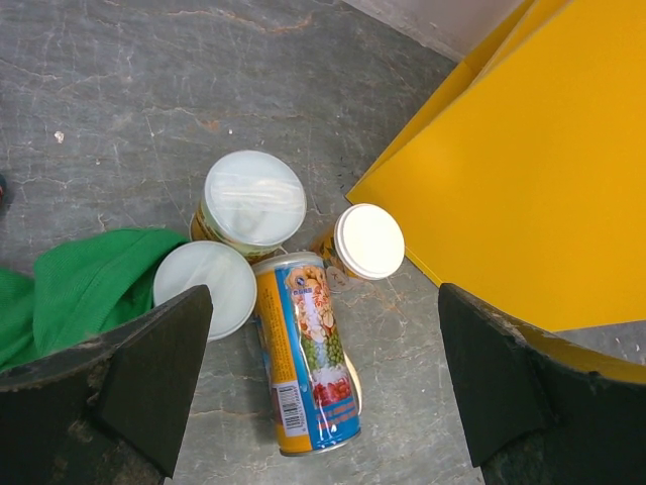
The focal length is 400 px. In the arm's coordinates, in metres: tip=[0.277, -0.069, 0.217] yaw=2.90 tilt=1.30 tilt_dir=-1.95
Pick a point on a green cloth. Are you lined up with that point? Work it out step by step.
Green cloth: pixel (91, 285)
Where the gripper would land if lowered straight down: (216, 353)
Gap right in the image: about -0.093 m
Gap up in the image: about 0.034 m
Image right, in the arm's axes = (cos(yaw), sin(yaw)) = (cos(2.90), sin(2.90)) = (-0.971, 0.239)
Image up, in the arm's axes = (-sin(yaw), cos(yaw)) = (-0.239, -0.971)
Move = gap right * image right + gap up * image up = -0.093 * (-0.971, 0.239) + 0.034 * (-0.239, -0.971) = (0.082, -0.055) m
New position = tip + move = (0.277, -0.069) + (0.082, -0.055) = (0.359, -0.124) m
Distance to move = sqrt(0.082^2 + (-0.055)^2) = 0.099 m
Lined up (within 0.02 m)? 0.099 >= 0.02, so no
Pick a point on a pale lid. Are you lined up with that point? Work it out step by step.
Pale lid: pixel (209, 263)
Where the gripper would land if lowered straight down: (216, 353)
Gap right in the image: about -0.023 m
Gap up in the image: about 0.051 m
Image right, in the arm's axes = (cos(yaw), sin(yaw)) = (cos(2.90), sin(2.90)) = (-0.971, 0.239)
Image up, in the arm's axes = (-sin(yaw), cos(yaw)) = (-0.239, -0.971)
Move = gap right * image right + gap up * image up = -0.023 * (-0.971, 0.239) + 0.051 * (-0.239, -0.971) = (0.010, -0.055) m
New position = tip + move = (0.277, -0.069) + (0.010, -0.055) = (0.287, -0.124) m
Distance to move = sqrt(0.010^2 + (-0.055)^2) = 0.056 m
Lined up (within 0.02 m)? 0.056 >= 0.02, so no
